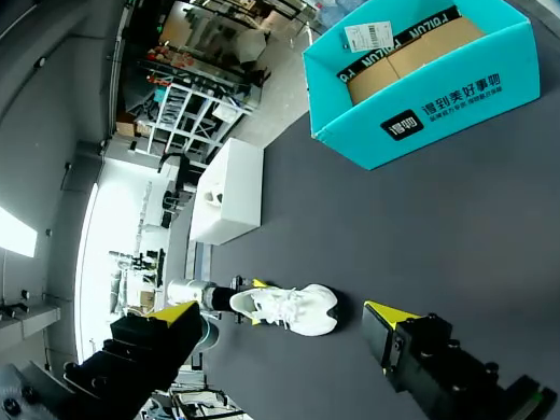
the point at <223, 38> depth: 405.8 cm
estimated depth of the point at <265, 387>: 51.3 cm
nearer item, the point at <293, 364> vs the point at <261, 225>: the point at <293, 364>
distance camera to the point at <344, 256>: 43.0 cm
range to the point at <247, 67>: 426.7 cm
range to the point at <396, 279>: 32.6 cm
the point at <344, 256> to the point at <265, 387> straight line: 46.5 cm
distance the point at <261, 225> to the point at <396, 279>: 47.7 cm
